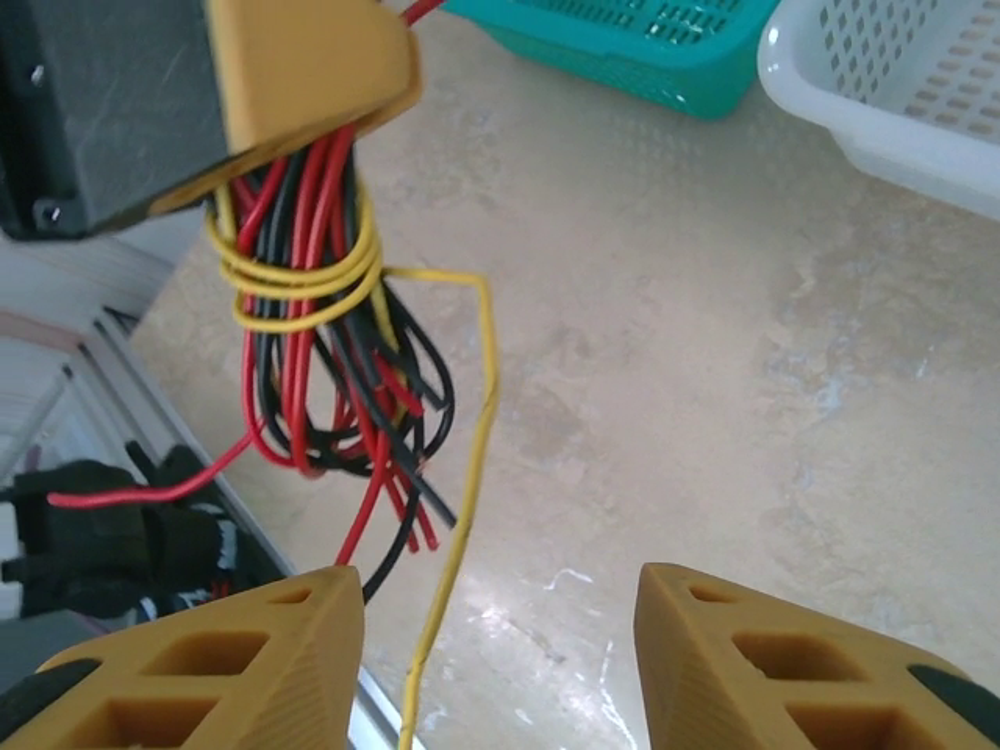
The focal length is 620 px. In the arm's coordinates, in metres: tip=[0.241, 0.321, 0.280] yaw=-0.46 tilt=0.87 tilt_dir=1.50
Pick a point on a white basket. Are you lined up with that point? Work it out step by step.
White basket: pixel (894, 74)
Going straight down, the gripper lands at: (711, 578)
Error right in the picture ≈ 0.125 m
Error up in the picture ≈ 0.259 m
Picture right, in the arm's axes = (cos(yaw), sin(yaw)) = (cos(-0.46), sin(-0.46)) = (0.896, -0.444)
Picture up, in the arm's axes = (-sin(yaw), cos(yaw)) = (0.444, 0.896)
Move = error right × picture right + error up × picture up = 0.125 × (0.896, -0.444) + 0.259 × (0.444, 0.896) = (0.227, 0.177) m
Goal = tip + move = (0.241, 0.321) + (0.227, 0.177) = (0.468, 0.498) m
Distance to move = √(0.227² + 0.177²) = 0.288 m
Lined up (within 0.02 m)? 0.288 ≥ 0.02, so no
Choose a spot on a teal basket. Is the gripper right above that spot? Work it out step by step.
Teal basket: pixel (682, 55)
Going straight down, the gripper lands at: (711, 578)
Error right in the picture ≈ 0.024 m, after correcting for the viewing angle (in raw pixels, the point is left of the landing spot)
Error up in the picture ≈ 0.235 m
Picture right, in the arm's axes = (cos(yaw), sin(yaw)) = (cos(-0.46), sin(-0.46)) = (0.896, -0.444)
Picture up, in the arm's axes = (-sin(yaw), cos(yaw)) = (0.444, 0.896)
Move = error right × picture right + error up × picture up = 0.024 × (0.896, -0.444) + 0.235 × (0.444, 0.896) = (0.126, 0.200) m
Goal = tip + move = (0.241, 0.321) + (0.126, 0.200) = (0.367, 0.521) m
Distance to move = √(0.126² + 0.200²) = 0.236 m
Lined up (within 0.02 m)? 0.236 ≥ 0.02, so no
